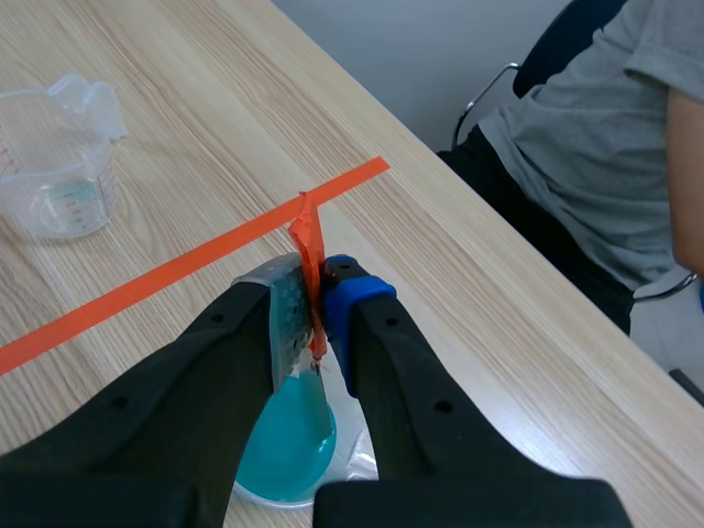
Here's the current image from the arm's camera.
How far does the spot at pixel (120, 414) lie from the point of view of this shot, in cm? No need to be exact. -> 6
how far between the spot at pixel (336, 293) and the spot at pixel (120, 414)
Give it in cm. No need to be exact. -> 6
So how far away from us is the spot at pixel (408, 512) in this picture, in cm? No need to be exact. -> 4
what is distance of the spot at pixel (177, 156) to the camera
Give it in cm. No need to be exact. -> 42
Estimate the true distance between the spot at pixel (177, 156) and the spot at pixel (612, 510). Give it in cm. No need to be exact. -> 45
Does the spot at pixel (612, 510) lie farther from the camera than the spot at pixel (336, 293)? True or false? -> false
